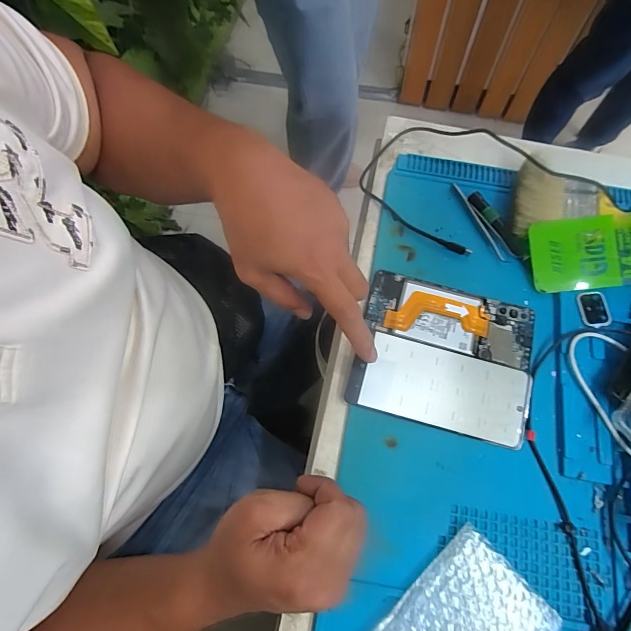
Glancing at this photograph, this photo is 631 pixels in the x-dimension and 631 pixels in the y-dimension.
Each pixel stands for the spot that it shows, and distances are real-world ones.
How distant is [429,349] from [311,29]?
66.1 centimetres

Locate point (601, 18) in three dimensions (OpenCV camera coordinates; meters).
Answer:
(0.667, -0.687, 0.879)

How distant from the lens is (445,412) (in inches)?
12.77

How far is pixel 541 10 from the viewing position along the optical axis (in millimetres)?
1178

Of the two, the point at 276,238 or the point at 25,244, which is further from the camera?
the point at 276,238

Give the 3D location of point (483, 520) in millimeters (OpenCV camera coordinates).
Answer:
(138, 167, 293)

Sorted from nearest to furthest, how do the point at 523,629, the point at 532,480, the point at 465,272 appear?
the point at 523,629
the point at 532,480
the point at 465,272

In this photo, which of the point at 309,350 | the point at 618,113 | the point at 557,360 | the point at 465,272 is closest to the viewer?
the point at 557,360

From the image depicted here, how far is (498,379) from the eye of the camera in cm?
33.1

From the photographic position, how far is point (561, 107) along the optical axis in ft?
3.427

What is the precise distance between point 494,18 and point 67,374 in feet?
5.233

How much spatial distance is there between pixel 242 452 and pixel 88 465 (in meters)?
0.268

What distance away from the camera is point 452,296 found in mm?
365

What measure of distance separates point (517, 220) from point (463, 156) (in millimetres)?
113

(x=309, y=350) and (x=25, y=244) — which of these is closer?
(x=25, y=244)

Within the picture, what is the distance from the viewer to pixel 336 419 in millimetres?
333

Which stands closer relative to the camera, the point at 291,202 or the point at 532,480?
the point at 291,202

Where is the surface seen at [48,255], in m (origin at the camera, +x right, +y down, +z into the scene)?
(-0.153, -0.034, 0.235)

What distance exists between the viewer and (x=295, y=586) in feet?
0.697

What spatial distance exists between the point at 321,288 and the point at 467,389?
164mm

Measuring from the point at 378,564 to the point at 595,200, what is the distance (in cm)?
40.8

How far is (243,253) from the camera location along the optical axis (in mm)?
292

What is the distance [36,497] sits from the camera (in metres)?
0.220
